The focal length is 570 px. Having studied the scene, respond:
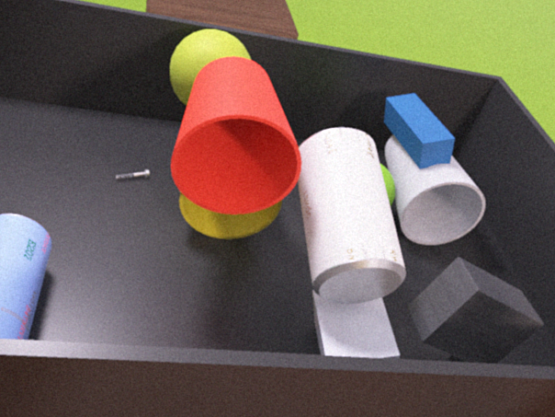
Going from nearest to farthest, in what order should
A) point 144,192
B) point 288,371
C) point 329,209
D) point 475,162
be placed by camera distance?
point 288,371
point 329,209
point 144,192
point 475,162

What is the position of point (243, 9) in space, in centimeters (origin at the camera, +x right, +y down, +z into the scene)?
(-10.0, -59.2, 169.9)

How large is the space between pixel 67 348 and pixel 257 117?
0.599ft

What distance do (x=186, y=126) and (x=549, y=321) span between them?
1.254 ft

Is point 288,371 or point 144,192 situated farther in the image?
point 144,192

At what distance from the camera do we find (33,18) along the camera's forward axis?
54.9cm

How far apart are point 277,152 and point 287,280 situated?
0.122m

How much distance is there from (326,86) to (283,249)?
208mm

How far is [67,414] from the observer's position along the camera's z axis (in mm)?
300

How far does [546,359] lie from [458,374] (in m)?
0.237

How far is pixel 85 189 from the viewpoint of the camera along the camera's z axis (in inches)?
20.70

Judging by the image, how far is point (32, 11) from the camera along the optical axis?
544mm

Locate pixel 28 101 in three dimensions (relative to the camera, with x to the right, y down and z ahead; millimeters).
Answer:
(-265, -114, 605)

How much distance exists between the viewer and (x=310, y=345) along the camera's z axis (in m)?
0.453

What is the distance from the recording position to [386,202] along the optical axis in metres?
0.417

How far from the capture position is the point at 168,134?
0.621m

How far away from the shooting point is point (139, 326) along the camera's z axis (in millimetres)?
428

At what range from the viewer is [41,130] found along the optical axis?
57.5 cm

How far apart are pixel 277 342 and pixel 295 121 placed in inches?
11.70

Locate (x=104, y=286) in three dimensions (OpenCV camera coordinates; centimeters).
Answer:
(-13.7, 6.2, 44.8)

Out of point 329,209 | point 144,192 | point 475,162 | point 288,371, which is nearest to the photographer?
point 288,371
